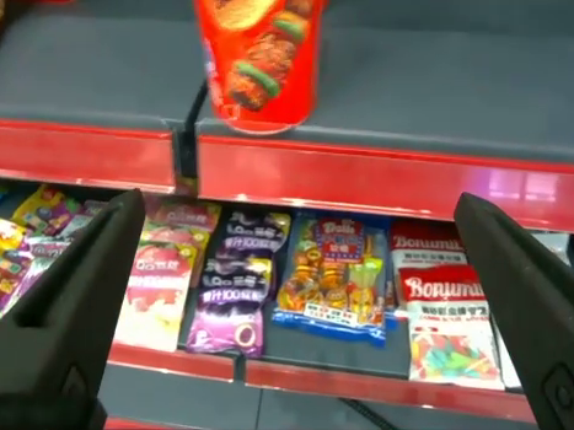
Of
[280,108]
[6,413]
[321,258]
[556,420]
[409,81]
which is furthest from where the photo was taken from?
[321,258]

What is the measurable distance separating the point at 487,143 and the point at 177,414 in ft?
2.916

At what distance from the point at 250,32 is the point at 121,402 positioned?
3.030 feet

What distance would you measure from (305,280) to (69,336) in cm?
54.0

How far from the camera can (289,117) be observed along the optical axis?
23.8 cm

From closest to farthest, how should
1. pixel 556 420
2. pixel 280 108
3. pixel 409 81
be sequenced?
1. pixel 556 420
2. pixel 280 108
3. pixel 409 81

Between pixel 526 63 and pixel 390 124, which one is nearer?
pixel 390 124

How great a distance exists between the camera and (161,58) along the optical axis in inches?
11.91

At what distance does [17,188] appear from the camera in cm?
75.9

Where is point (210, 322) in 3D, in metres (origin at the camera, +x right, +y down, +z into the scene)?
(-0.112, 0.158, 0.585)

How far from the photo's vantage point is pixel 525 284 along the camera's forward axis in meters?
0.093

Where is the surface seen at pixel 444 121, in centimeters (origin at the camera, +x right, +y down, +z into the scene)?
(9.6, -5.7, 25.1)

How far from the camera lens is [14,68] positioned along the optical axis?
0.295 metres

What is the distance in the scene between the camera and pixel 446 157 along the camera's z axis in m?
0.235

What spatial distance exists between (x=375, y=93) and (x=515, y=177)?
9.9cm

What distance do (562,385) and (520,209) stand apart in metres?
0.182

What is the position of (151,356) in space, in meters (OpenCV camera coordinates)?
(-0.198, 0.208, 0.581)

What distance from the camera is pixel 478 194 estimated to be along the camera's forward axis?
239 millimetres

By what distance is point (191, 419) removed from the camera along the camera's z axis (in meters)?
0.881

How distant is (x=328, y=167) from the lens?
24.2 centimetres

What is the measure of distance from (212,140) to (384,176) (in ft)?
0.344

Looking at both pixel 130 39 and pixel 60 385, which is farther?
pixel 130 39

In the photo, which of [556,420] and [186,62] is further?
[186,62]
